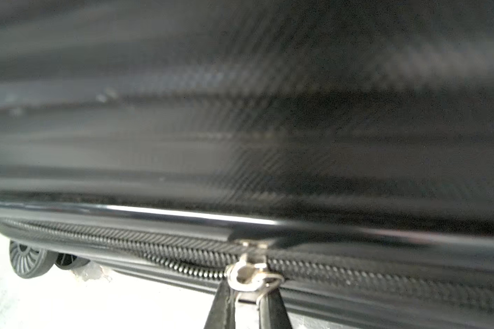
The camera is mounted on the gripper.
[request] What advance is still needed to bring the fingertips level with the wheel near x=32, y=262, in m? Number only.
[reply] 0.083
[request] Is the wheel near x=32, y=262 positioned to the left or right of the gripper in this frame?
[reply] left
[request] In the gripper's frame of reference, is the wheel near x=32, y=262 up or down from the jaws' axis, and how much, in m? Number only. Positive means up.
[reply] -0.072
